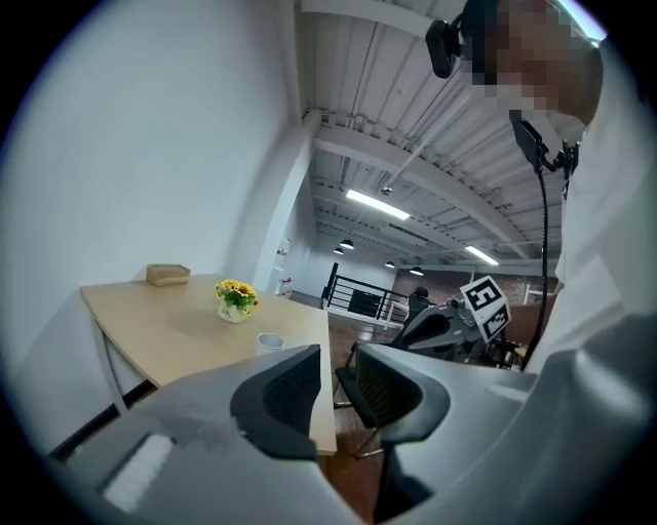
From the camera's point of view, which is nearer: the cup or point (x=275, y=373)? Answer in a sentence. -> Of the cup and point (x=275, y=373), the one in front from the camera's view is point (x=275, y=373).
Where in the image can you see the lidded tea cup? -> There isn't a lidded tea cup in this view.
